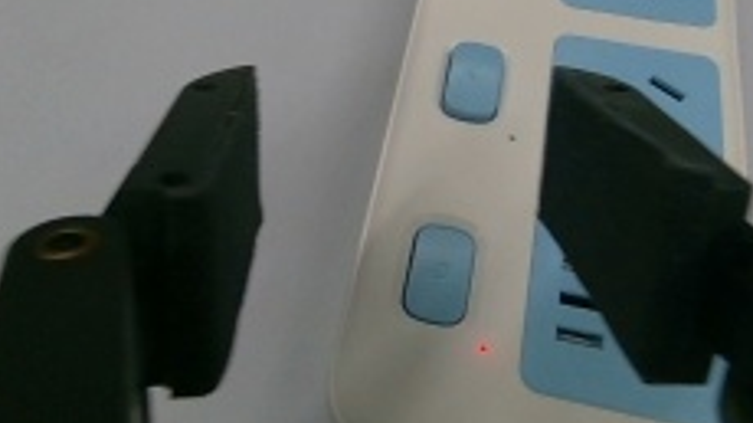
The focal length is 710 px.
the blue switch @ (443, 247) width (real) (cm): 1.1
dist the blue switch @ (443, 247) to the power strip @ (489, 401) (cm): 2.8
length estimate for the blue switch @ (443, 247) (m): 0.018
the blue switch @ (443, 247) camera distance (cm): 13.1
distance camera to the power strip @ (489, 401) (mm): 118
